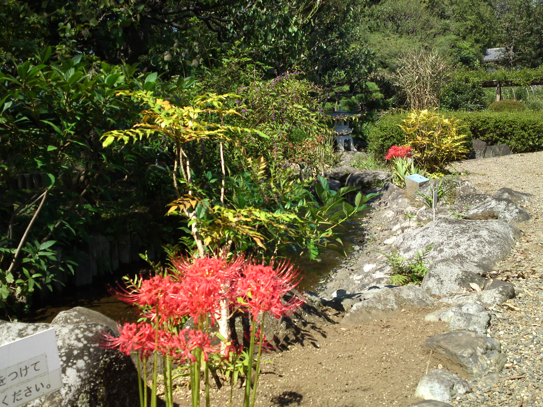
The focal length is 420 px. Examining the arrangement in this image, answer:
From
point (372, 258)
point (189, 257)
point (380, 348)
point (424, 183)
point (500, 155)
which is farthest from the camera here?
point (500, 155)

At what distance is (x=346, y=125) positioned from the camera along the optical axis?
16203 millimetres

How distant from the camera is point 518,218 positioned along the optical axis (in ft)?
17.6

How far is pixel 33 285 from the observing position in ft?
14.4

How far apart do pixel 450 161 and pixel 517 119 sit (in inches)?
153

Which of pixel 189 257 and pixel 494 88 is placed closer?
pixel 189 257

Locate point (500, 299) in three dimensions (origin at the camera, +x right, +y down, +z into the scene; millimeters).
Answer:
(1816, 763, 3348)

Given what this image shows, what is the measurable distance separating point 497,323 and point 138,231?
4.27 m

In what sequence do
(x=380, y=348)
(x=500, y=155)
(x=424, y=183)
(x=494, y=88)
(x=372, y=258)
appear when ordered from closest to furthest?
(x=380, y=348), (x=372, y=258), (x=424, y=183), (x=500, y=155), (x=494, y=88)

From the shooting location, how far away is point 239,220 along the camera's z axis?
241cm

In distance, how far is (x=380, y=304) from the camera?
3.59 m

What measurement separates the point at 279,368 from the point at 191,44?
4726 millimetres

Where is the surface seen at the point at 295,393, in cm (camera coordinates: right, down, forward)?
(14, 113, 252)

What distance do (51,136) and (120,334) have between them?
2.53 meters

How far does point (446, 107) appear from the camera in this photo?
19156 mm

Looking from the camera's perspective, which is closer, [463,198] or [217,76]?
[217,76]

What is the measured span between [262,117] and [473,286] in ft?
8.36

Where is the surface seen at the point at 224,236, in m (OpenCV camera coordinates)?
(-0.29, 0.20, 2.55)

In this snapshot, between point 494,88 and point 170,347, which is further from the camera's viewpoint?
point 494,88

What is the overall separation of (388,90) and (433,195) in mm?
15765

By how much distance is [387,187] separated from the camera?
9.48m

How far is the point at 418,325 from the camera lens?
3.30m

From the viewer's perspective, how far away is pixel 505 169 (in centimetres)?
977
